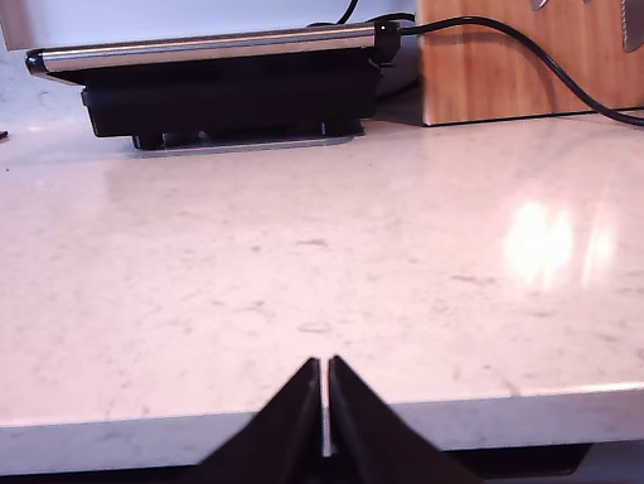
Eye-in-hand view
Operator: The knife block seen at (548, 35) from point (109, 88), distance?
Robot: 39.1 centimetres
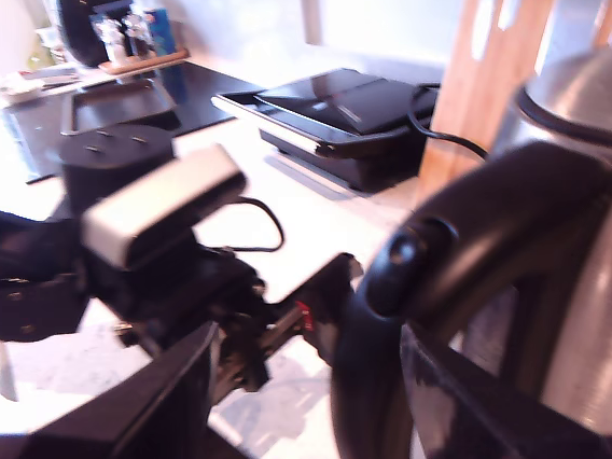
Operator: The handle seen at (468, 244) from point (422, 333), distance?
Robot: 3.4 centimetres
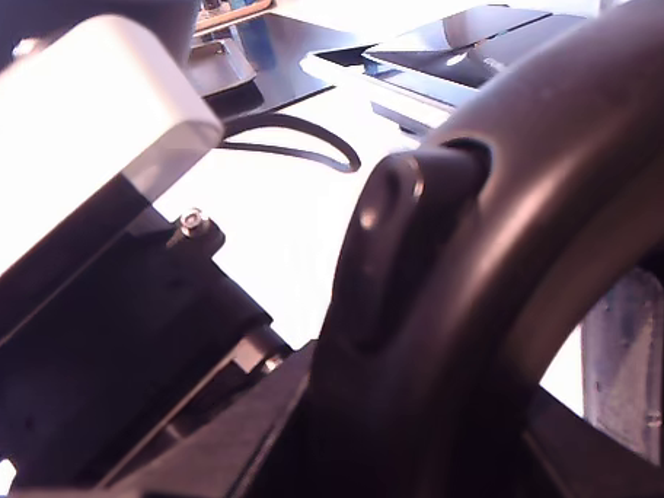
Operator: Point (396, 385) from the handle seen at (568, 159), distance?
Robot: 3.4 centimetres
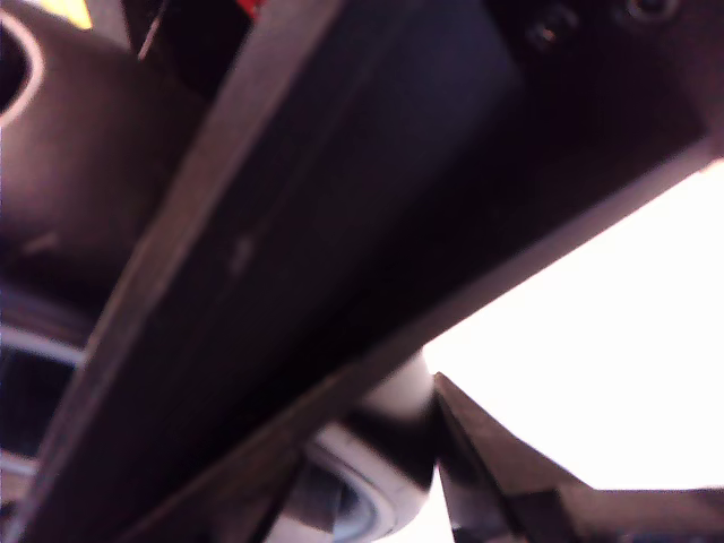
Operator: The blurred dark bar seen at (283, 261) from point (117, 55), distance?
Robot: 3.1 centimetres
